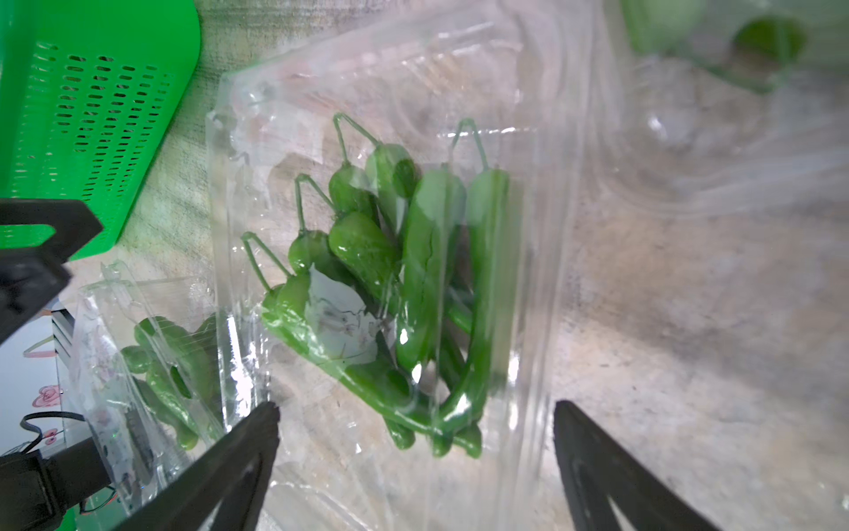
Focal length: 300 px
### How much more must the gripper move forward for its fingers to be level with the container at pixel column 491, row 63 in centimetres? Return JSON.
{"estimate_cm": 8.9}

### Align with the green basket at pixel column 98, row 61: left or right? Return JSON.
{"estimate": "left"}

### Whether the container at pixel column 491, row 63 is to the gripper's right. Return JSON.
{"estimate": true}

